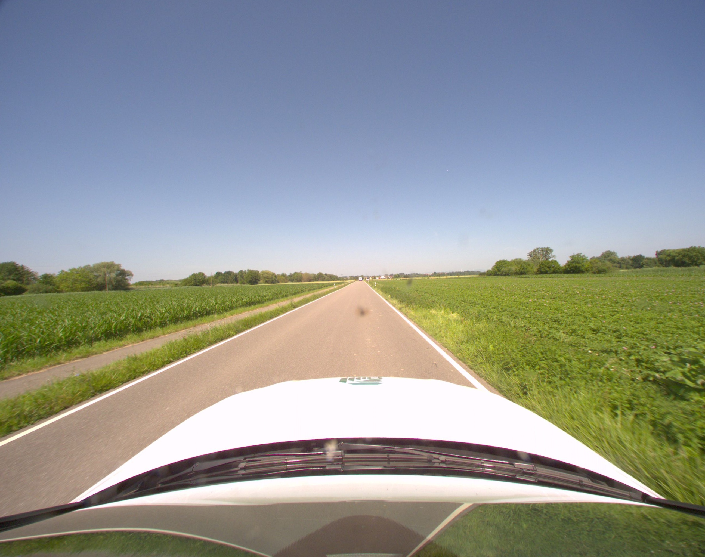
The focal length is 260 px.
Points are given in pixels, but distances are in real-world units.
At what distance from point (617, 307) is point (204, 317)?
19787 mm

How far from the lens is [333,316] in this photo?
11.2m

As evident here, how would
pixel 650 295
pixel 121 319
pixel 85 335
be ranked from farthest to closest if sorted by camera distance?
pixel 650 295 > pixel 121 319 > pixel 85 335

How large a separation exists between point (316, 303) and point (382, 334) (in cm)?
1211

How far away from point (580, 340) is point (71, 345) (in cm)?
1421

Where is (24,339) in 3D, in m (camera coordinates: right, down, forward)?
(-10.27, 1.91, 8.14)

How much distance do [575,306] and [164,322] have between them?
1875cm

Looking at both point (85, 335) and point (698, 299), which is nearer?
point (85, 335)

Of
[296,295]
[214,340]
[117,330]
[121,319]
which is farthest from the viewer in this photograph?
[296,295]

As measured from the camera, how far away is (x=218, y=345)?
7044 millimetres

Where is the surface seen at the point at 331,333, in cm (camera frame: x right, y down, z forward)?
(-74, 158, 755)

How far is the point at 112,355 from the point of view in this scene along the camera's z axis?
776cm

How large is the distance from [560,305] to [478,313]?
19.5 ft

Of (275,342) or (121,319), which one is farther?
(121,319)

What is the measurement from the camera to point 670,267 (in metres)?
76.8

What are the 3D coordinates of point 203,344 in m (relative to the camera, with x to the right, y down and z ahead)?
(-4.03, 1.75, 6.91)

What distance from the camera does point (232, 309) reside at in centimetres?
1904

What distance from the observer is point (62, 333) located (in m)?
8.53

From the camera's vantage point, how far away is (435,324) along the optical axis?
7.76 meters

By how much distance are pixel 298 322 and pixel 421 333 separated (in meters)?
4.88

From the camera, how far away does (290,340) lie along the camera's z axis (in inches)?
272

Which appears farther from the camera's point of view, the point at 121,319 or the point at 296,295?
the point at 296,295

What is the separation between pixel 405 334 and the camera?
23.2ft
